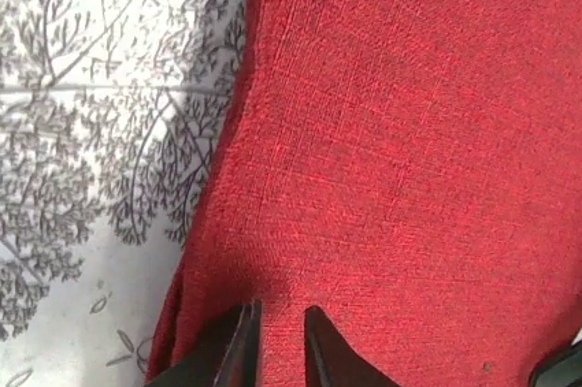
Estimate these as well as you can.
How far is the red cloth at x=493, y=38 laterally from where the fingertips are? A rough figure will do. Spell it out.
right by six centimetres
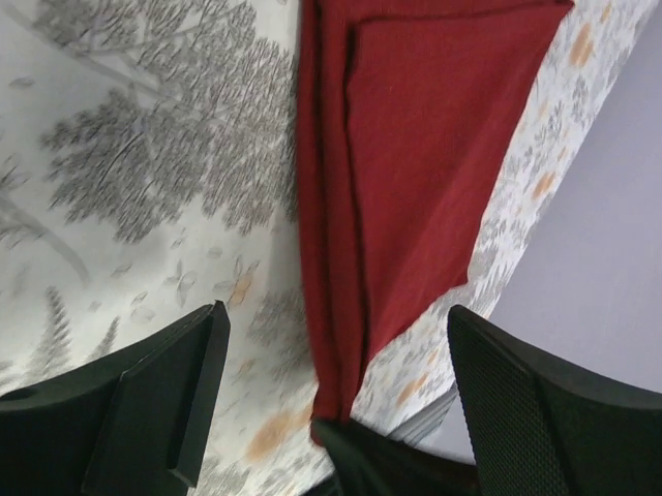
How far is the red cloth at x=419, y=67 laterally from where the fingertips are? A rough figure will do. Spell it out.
right by four centimetres
